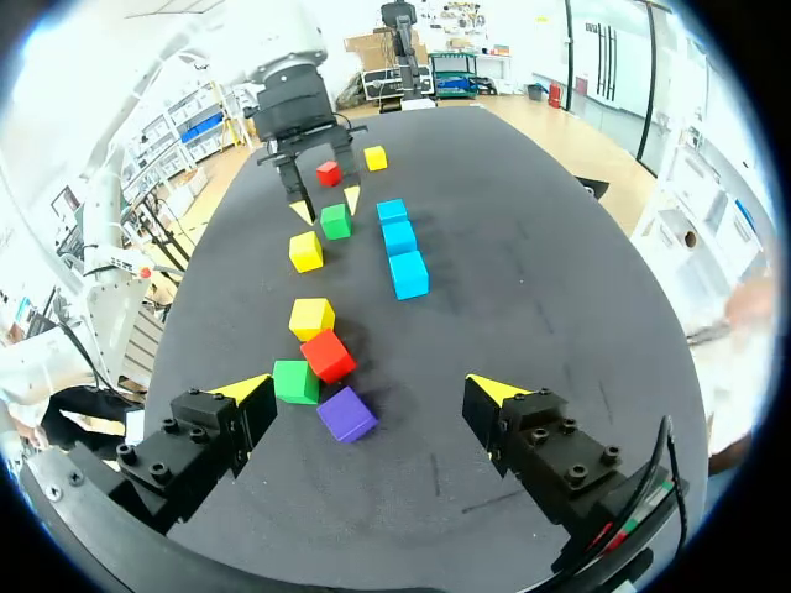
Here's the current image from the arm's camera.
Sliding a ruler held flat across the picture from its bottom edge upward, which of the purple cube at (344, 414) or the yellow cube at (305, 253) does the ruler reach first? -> the purple cube
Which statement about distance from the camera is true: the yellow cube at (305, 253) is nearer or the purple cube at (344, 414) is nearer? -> the purple cube is nearer
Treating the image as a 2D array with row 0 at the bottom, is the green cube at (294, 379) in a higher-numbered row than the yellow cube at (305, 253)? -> no
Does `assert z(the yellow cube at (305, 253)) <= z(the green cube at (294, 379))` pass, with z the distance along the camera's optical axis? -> no
